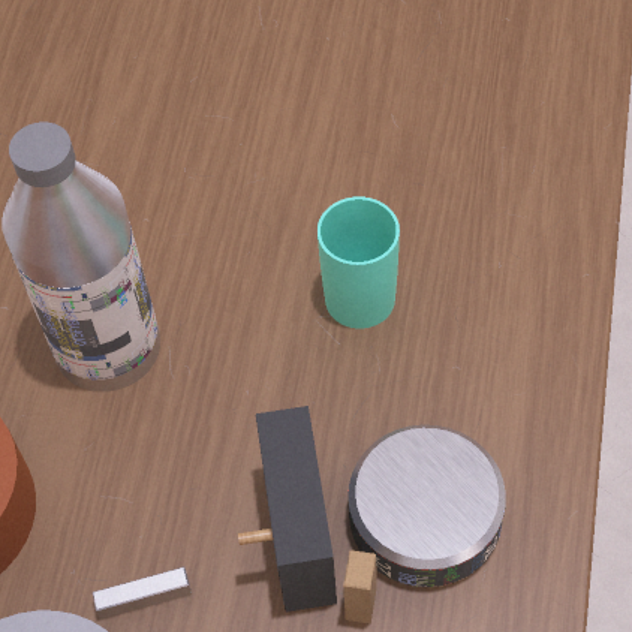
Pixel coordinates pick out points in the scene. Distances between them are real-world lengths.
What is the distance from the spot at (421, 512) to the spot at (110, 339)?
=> 20 cm
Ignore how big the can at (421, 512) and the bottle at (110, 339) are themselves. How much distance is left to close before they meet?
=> 15 cm
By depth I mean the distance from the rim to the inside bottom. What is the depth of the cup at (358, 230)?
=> 7 cm
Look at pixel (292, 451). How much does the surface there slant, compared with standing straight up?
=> 90°
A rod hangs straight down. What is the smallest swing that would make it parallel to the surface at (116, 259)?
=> 0°
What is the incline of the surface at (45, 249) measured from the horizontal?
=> 63°
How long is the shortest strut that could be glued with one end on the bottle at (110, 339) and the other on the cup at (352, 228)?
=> 10 cm
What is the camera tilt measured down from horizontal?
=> 59°
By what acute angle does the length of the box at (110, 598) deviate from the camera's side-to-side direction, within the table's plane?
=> 15°
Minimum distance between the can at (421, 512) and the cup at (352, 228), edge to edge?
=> 8 cm
